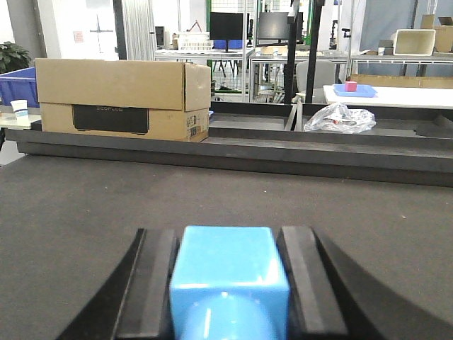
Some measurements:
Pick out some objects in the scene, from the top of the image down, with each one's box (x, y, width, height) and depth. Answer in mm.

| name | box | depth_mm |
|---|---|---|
| cardboard box | [36, 59, 174, 82] | 978 |
| blue plastic bin | [0, 67, 39, 40] | 1645 |
| pink box | [345, 81, 12, 11] | 2091 |
| blue tray | [333, 84, 44, 14] | 2076 |
| white paper cup | [11, 100, 17, 18] | 1594 |
| clear plastic bag | [304, 103, 72, 31] | 1541 |

